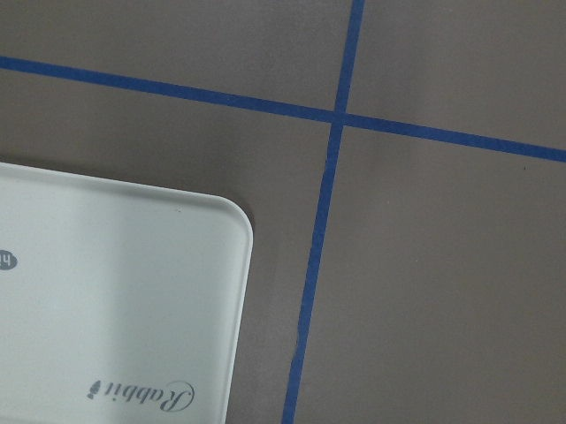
I'd like the distance from the camera to the spot at pixel x=541, y=354.
[A] 6.7in
[B] 3.2in
[C] 14.1in
[D] 29.5in
Answer: [C]
For this image, determine the depth of the spot at pixel x=112, y=272.
[A] 6.6in
[B] 13.3in
Answer: [B]
Guess how far the spot at pixel x=171, y=385 is from the lens.
[A] 4.0in
[B] 9.0in
[C] 13.5in
[D] 6.0in
Answer: [C]
From where this photo was taken, how far away is the spot at pixel x=482, y=224?
[A] 13.8in
[B] 3.9in
[C] 7.3in
Answer: [A]
Let me know the depth of the spot at pixel x=10, y=106.
[A] 13.1in
[B] 28.2in
Answer: [A]
How far is the spot at pixel x=482, y=224 to the spot at pixel x=541, y=354?
[A] 3.0in
[B] 5.0in
Answer: [B]
How much is the distance from the spot at pixel x=171, y=385 to the spot at pixel x=112, y=272?
[A] 4.2in
[B] 2.4in
[C] 7.3in
[D] 12.6in
Answer: [A]
